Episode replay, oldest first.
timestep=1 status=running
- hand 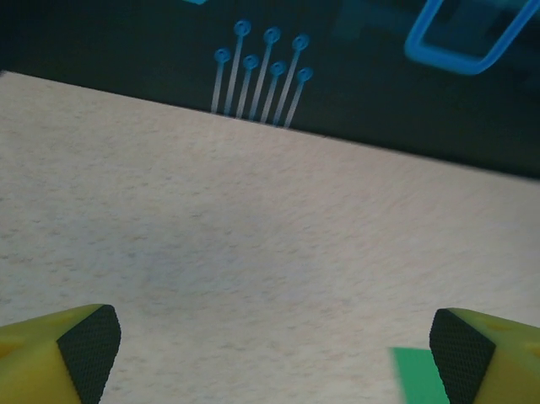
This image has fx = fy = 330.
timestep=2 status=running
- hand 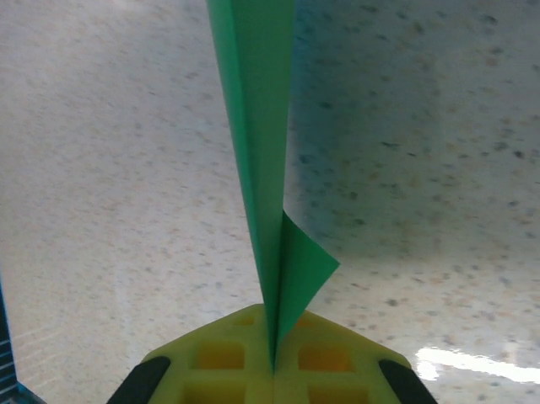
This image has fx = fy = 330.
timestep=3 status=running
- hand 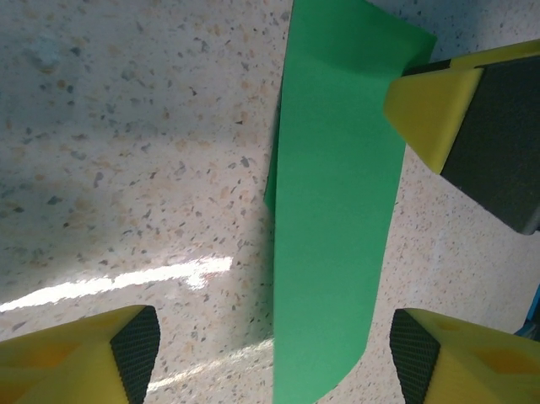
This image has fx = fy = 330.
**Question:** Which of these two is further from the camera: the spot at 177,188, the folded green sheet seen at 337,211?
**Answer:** the folded green sheet seen at 337,211

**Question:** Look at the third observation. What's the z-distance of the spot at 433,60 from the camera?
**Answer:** approx. 7.4 inches

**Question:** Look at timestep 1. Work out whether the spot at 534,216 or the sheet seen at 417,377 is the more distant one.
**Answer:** the spot at 534,216

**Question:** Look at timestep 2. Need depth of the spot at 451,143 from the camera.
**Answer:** approx. 4.7 inches

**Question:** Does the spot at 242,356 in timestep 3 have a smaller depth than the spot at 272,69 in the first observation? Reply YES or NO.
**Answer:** YES

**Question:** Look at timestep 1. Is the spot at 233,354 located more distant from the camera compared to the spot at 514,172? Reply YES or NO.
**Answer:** NO

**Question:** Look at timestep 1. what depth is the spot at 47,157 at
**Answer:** approx. 13.6 inches

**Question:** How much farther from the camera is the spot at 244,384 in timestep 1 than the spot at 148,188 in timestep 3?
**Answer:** 5.5 inches

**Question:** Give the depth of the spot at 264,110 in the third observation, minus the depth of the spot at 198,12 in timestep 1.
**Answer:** -10.1 inches

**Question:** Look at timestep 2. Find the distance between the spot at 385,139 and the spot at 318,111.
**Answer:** approx. 1.3 inches

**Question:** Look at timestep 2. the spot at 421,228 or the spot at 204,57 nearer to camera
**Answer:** the spot at 421,228

